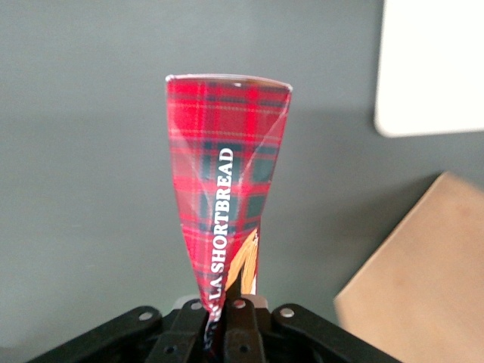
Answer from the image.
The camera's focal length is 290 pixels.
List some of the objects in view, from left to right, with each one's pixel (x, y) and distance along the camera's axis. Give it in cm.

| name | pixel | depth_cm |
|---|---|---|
| brown cardboard box | [419, 298] | 46.2 |
| white rectangular board | [431, 76] | 46.3 |

